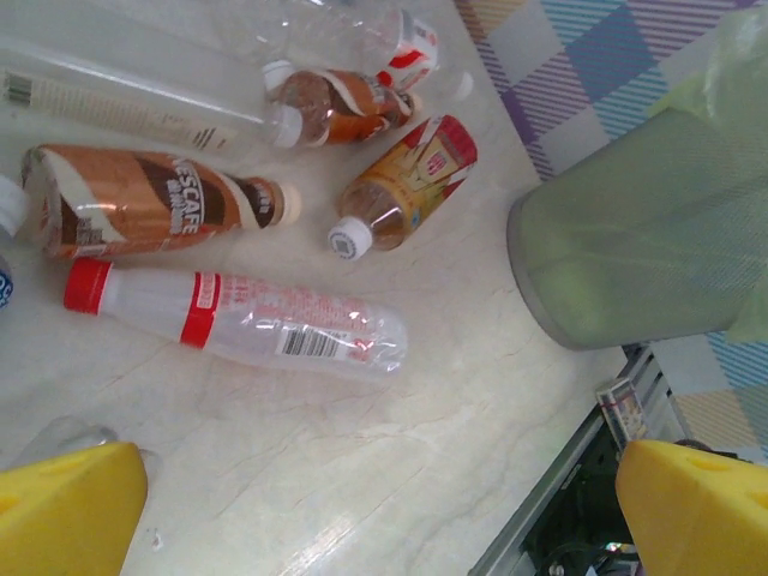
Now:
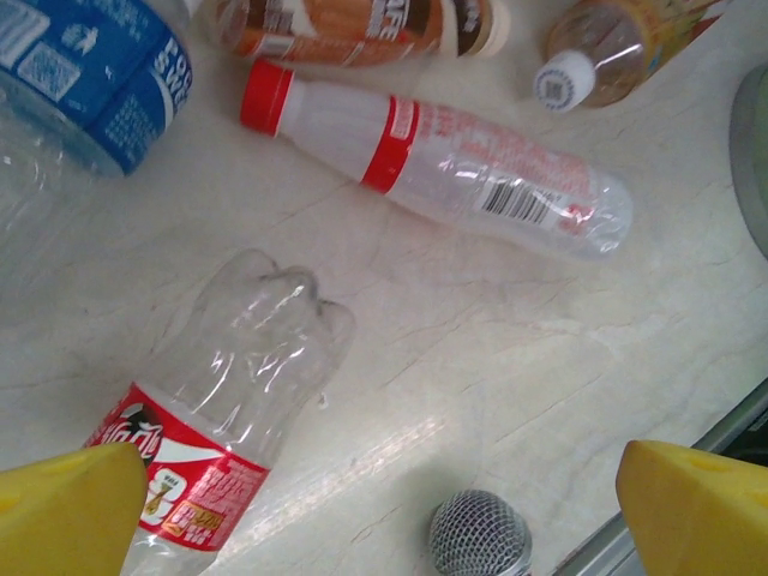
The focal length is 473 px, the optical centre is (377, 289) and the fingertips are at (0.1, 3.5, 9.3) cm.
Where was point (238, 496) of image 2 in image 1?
out of view
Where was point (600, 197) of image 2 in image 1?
[377, 330]
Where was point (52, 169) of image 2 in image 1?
out of view
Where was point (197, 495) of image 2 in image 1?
out of view
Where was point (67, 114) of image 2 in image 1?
out of view
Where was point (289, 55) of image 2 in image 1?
[106, 253]
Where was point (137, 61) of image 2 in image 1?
out of view
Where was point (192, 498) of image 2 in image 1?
out of view
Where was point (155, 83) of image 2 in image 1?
out of view
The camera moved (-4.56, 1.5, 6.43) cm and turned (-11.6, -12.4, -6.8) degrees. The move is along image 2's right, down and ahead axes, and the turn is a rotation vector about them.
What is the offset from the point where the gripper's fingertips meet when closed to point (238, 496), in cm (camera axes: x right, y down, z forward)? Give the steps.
Match in image 1: out of view, so can't triangulate
Depth ≈ 16.1 cm
Right of the camera = (x − centre x) × depth / focal length = (238 − 377) × 16.1 / 473 = -4.7 cm
Down from the camera = (y − centre y) × depth / focal length = (496 − 289) × 16.1 / 473 = 7.0 cm
Offset = (right, down, depth) − fingertips = (-4.7, 7.0, 16.1) − (0.1, 3.5, 9.3) = (-4.8, 3.5, 6.8) cm
Between the fingers? no
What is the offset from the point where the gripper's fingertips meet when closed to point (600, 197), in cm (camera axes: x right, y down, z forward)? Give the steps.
Match in image 1: (377, 330)
Lens distortion: small
Corrected for the turn = (377, 330) rotated by (11.6, 12.4, 6.8) degrees = (482, 240)
Disparity in x = 482 − 600 = -118 px
Pixels from centre = 482 − 377 = 105 px
Depth = (focal length × move right − pixels from centre × move ahead) / disparity = (473 × (-4.56) − 105 × 6.43) / (-118) = (-2156.88 − 675.15) / (-118) = -2832.03 / (-118) = 24.0 cm
Right of the camera = (x − centre x) × depth / focal length = (600 − 377) × 24.0 / 473 = 11.3 cm
Down from the camera = (y − centre y) × depth / focal length = (197 − 289) × 24.0 / 473 = -4.7 cm
Offset = (right, down, depth) − fingertips = (11.3, -4.7, 24.0) − (0.1, 3.5, 9.3) = (11.2, -8.2, 14.7) cm
Between the fingers? no
